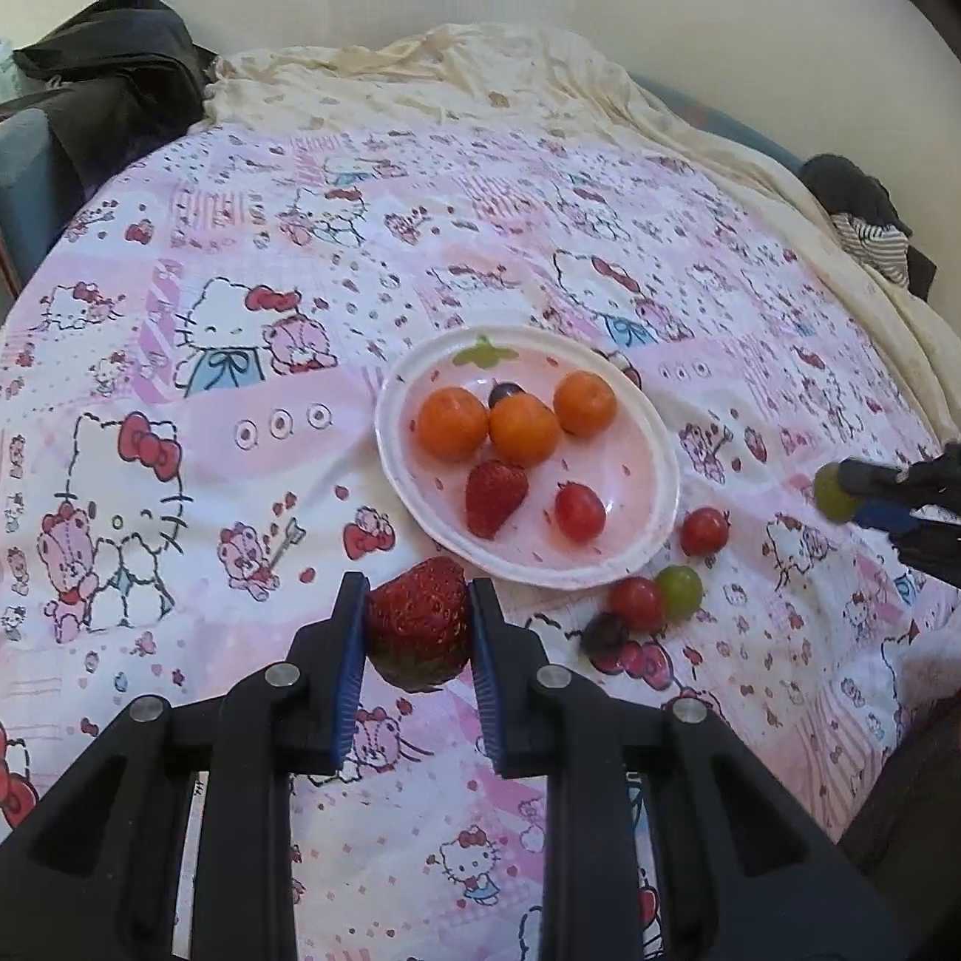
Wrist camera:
How far back from the lens is the large strawberry in meters? Round it.
Answer: 0.11 m
I'd like the distance from the camera to the red tomato. Report lengths in meters. Round it.
Answer: 0.24 m
will need to grip the red tomato, how wide is it
Report lengths in meters. Round it.
Answer: 0.03 m
If you stretched a string from the large strawberry seen at x=420, y=629 straight to the dark grape seen at x=605, y=633, how long would it be in meters? Round it.
Answer: 0.15 m
